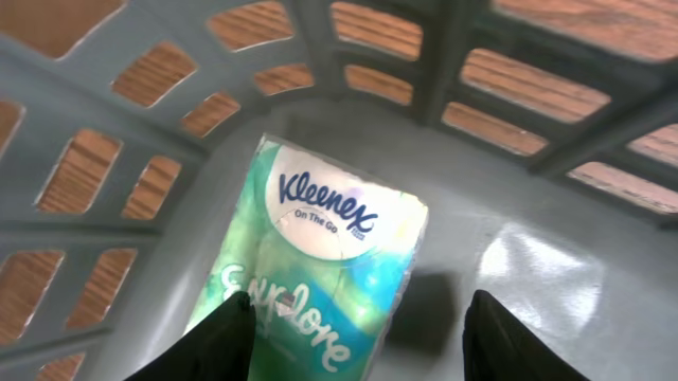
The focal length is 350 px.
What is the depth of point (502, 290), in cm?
10.7
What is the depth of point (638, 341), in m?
0.098
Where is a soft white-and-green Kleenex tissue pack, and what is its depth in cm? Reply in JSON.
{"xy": [325, 233], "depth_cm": 8.1}
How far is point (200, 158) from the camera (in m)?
0.114
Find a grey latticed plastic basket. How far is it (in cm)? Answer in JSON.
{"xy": [545, 157], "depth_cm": 8.9}
